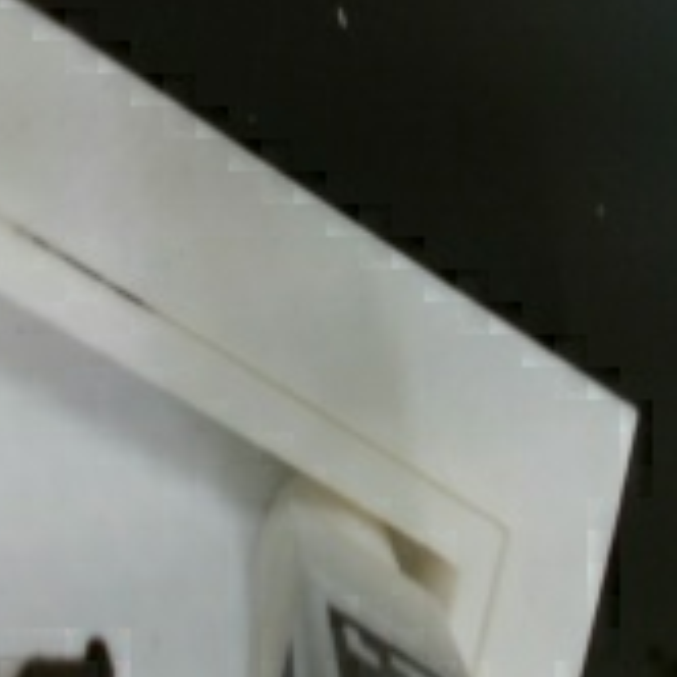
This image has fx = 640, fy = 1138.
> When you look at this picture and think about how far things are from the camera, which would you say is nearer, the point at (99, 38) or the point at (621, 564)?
the point at (99, 38)
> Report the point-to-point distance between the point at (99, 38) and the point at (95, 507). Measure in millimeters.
56 mm
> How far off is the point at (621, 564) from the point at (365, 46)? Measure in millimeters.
94 mm
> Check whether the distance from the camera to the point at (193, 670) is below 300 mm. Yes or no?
yes
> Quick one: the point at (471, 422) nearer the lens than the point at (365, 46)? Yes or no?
yes
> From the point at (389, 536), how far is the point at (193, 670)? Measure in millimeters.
52 mm
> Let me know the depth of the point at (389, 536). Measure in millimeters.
125 mm
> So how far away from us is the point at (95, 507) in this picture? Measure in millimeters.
140 mm
